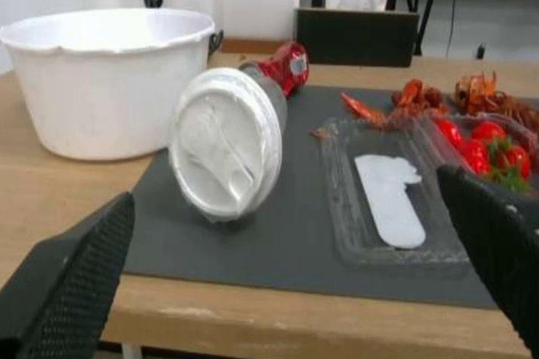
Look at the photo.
The distance between the lens and the large white basin at x=106, y=77 is 332 mm.
Checking the dented red soda can at x=283, y=66 against the frosted plastic cup at x=228, y=140, the one with less depth is the frosted plastic cup.
For the frosted plastic cup at x=228, y=140, the width is 83 mm.
